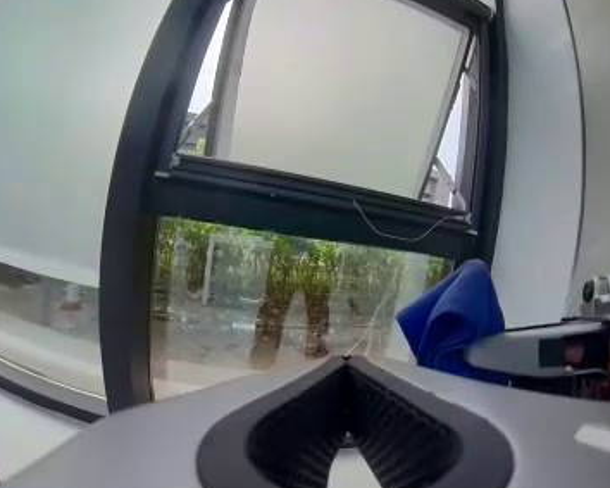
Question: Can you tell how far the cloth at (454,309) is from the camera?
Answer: 5.8 inches.

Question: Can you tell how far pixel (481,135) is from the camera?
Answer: 24.8 inches.

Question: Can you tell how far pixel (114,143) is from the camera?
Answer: 22.4 inches.

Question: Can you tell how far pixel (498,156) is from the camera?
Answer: 24.1 inches.

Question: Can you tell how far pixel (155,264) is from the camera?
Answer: 25.5 inches.

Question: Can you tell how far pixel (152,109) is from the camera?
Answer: 19.3 inches.

